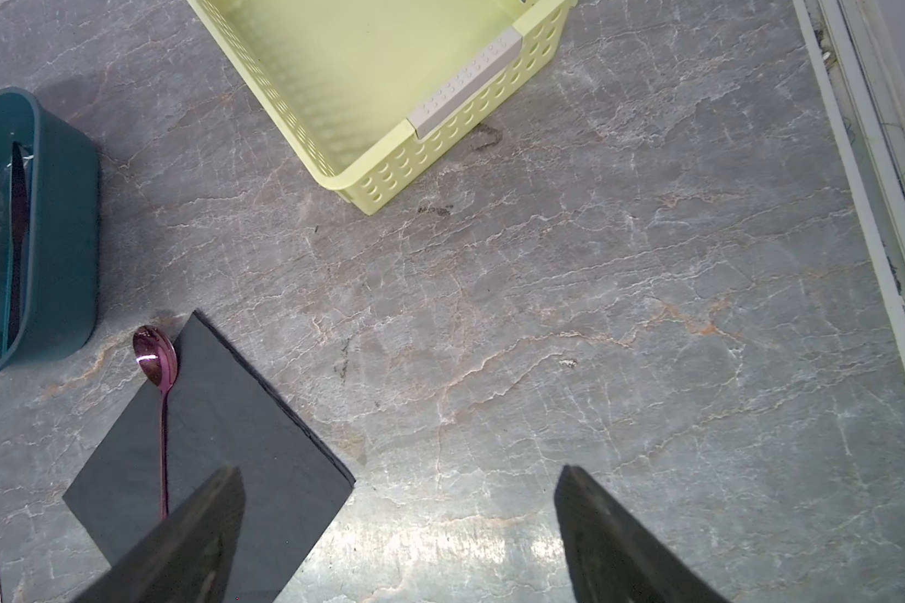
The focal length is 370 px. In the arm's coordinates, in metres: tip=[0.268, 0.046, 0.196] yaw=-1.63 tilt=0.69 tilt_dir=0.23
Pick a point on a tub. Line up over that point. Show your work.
Tub: pixel (60, 188)
Going straight down, the gripper lands at: (453, 399)
Offset right in the image ≈ -0.345 m
Offset up in the image ≈ 0.171 m
Image right, in the arm's axes = (cos(yaw), sin(yaw)) = (cos(-1.63), sin(-1.63)) = (-0.059, -0.998)
Image up, in the arm's axes = (-sin(yaw), cos(yaw)) = (0.998, -0.059)
Move = offset right × image right + offset up × image up = -0.345 × (-0.059, -0.998) + 0.171 × (0.998, -0.059) = (0.191, 0.334) m
New position = tip + move = (0.268, 0.046) + (0.191, 0.334) = (0.459, 0.380) m
Distance to move = √(0.191² + 0.334²) = 0.385 m
Already lined up (within 0.02 m)? 0.385 ≥ 0.02, so no
